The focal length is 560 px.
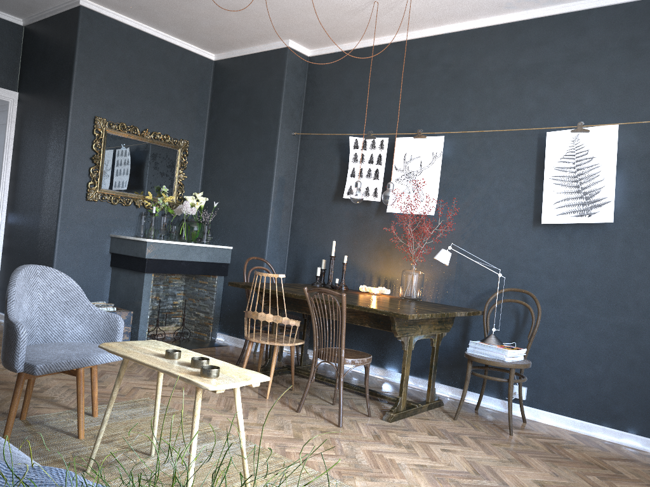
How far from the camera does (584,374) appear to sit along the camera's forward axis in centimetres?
385

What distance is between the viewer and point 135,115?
5428 mm

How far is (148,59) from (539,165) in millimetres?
3770

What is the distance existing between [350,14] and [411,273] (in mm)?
2194

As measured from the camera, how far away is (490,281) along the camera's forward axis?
431 centimetres

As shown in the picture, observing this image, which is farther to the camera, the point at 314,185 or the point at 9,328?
the point at 314,185

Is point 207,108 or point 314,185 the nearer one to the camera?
point 314,185

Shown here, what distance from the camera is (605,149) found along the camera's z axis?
3772mm

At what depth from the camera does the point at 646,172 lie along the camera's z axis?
369cm

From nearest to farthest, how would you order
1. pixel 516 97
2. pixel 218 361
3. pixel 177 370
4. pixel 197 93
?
pixel 177 370
pixel 218 361
pixel 516 97
pixel 197 93

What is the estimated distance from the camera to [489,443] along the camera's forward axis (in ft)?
11.1

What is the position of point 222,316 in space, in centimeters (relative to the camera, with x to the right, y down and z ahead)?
(-105, 65, 576)

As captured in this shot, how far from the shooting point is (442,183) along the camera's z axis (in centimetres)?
462

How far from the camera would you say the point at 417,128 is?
4794 millimetres

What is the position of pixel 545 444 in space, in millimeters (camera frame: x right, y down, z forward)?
(1366, 1189, 3486)

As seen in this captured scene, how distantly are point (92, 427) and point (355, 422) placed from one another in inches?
60.1

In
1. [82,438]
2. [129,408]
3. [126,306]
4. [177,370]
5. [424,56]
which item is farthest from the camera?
[126,306]

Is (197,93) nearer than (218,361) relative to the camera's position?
No

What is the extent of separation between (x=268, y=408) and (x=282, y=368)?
977 mm

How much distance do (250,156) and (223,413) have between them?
296 centimetres

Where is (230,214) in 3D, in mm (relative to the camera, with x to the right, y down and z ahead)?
(-974, -395, 5776)

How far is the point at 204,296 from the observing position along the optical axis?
5.78m

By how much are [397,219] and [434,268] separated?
1.85 feet
